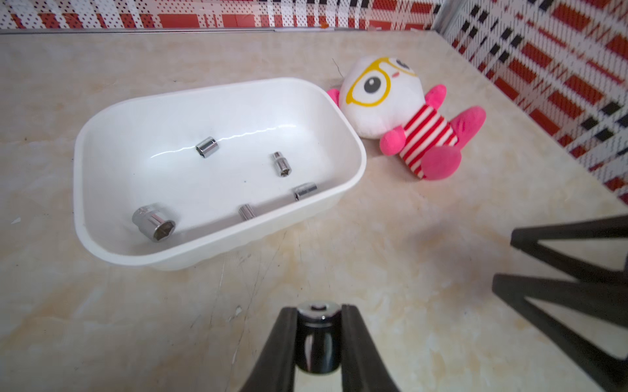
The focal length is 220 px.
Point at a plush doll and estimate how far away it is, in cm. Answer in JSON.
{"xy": [387, 108], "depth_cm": 28.2}
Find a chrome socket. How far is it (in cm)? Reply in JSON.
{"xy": [151, 221], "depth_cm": 20.3}
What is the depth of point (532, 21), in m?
0.485
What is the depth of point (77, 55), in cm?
32.7
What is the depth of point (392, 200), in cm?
29.3
